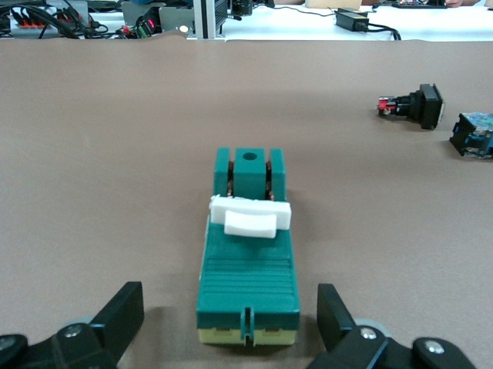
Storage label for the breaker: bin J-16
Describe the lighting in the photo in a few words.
Bright, even indoor lighting

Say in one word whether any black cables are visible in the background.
Yes

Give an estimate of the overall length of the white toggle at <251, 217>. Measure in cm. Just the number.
2.4

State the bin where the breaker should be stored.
The breaker should be stored in bin J-16.

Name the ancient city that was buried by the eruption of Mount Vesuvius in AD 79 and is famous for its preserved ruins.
Pompeii was buried by the eruption of Mount Vesuvius in AD 79.

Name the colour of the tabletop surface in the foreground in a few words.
Brownish beige

